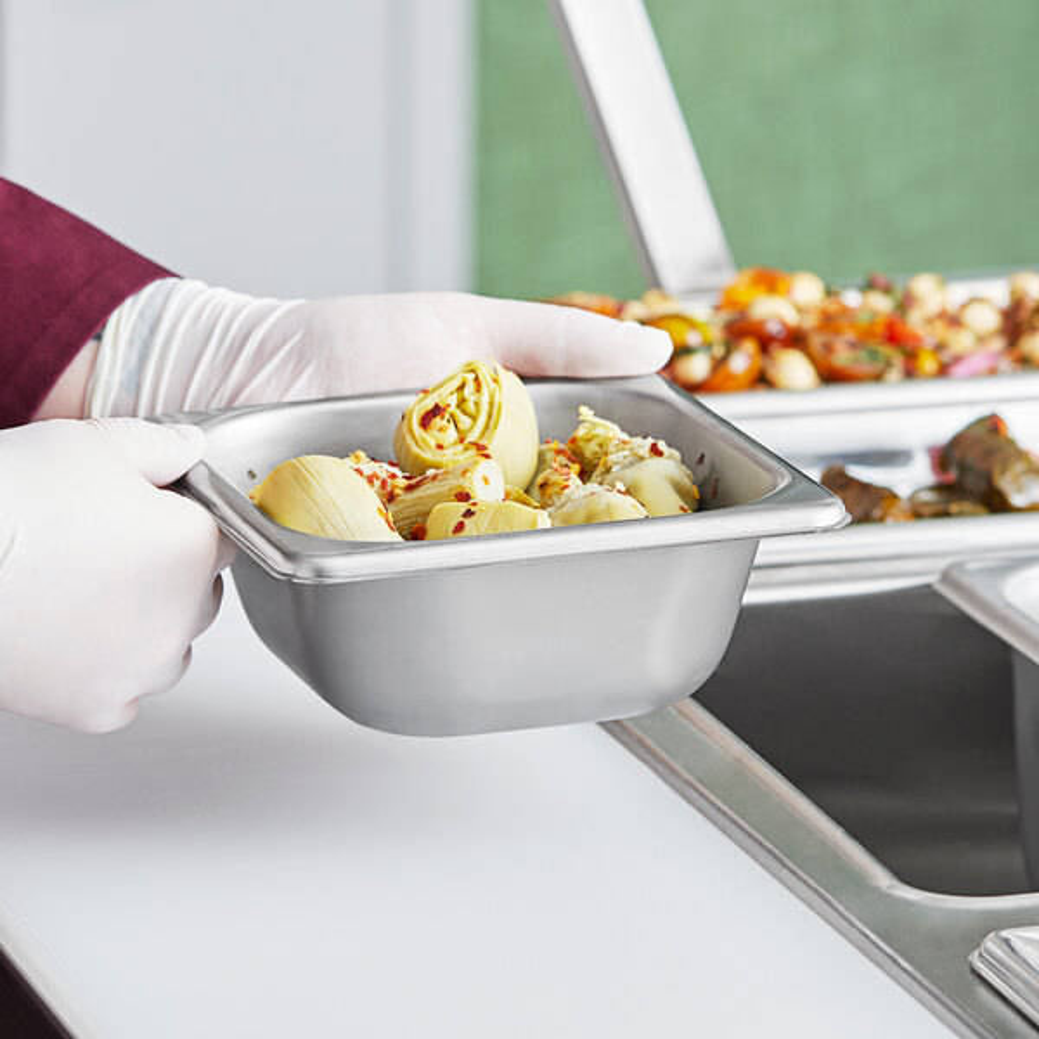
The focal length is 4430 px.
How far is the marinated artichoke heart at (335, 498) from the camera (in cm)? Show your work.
Edge pixels: (251, 497), (391, 515)
Actual size ≈ 4.3 cm
Apparent size = √((391 - 251)² + (515 - 497)²) = 141 px
Depth = focal length × actual size / apparent size = 4430 × 4.3 / 141 = 135.1 cm
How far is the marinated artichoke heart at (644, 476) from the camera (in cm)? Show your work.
Edge pixels: (606, 454), (698, 507)
Actual size ≈ 3.3 cm
Apparent size = √((698 - 606)² + (507 - 454)²) = 106 px
Depth = focal length × actual size / apparent size = 4430 × 3.3 / 106 = 137.9 cm
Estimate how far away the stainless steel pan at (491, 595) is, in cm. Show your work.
Edge pixels: (232, 574), (845, 519)
Actual size ≈ 18.4 cm
Apparent size = √((845 - 232)² + (574 - 519)²) = 615 px
Depth = focal length × actual size / apparent size = 4430 × 18.4 / 615 = 132.5 cm
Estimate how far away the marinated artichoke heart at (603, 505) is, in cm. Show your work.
Edge pixels: (548, 513), (641, 504)
Actual size ≈ 2.9 cm
Apparent size = √((641 - 548)² + (513 - 504)²) = 93 px
Depth = focal length × actual size / apparent size = 4430 × 2.9 / 93 = 138.1 cm
